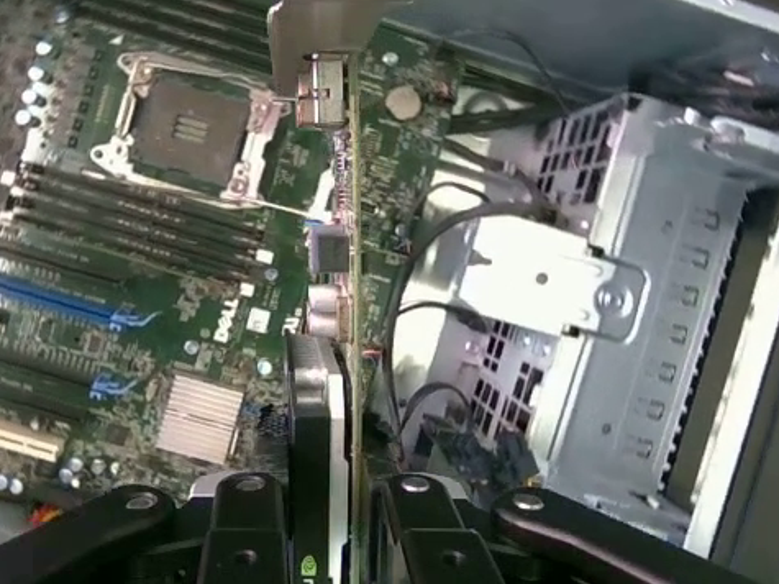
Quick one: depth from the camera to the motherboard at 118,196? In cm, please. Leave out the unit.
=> 37.2
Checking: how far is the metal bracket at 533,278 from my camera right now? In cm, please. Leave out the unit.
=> 30.2
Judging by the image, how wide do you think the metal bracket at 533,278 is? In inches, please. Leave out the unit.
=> 1.9
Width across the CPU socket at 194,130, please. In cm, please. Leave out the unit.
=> 8.6
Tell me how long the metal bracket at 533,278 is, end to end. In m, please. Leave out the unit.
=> 0.085
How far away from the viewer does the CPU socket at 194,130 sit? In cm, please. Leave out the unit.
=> 37.3
